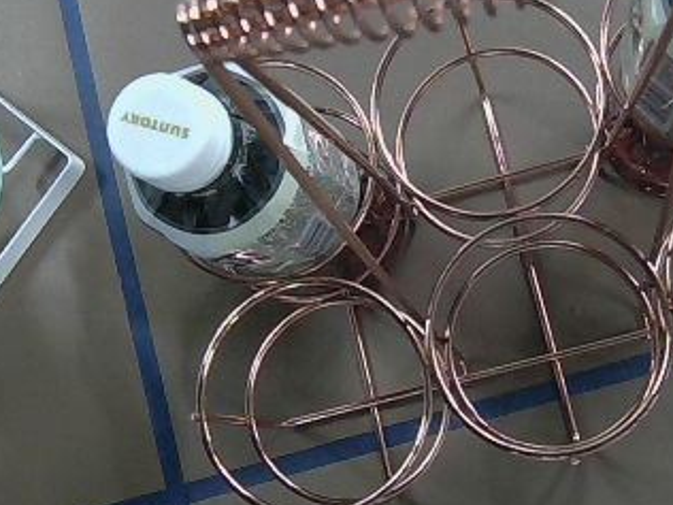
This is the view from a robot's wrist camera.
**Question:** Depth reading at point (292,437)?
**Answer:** 0.473 m

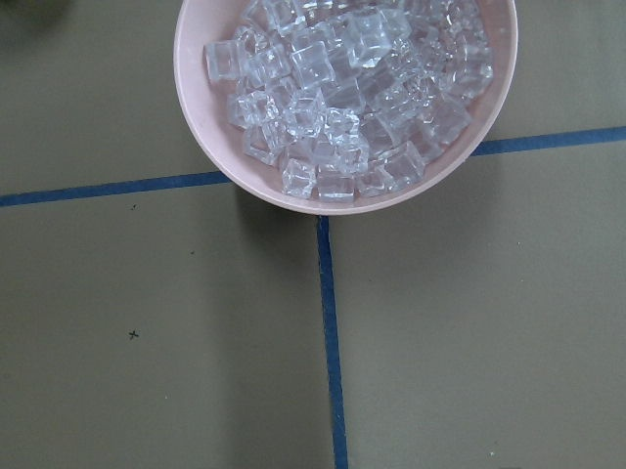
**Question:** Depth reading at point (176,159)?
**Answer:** 0.382 m

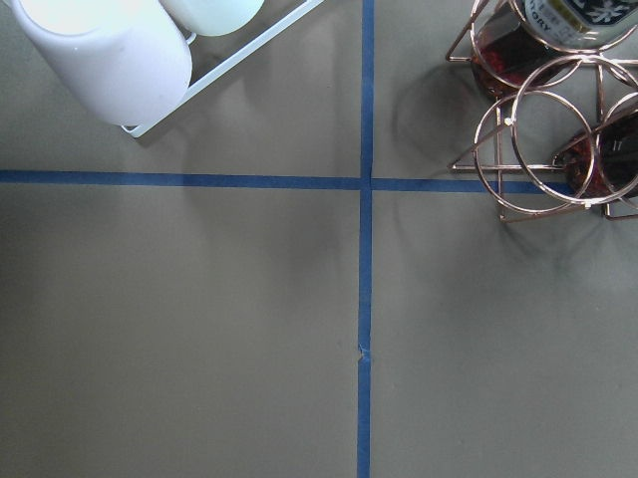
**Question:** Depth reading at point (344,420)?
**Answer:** 0.363 m

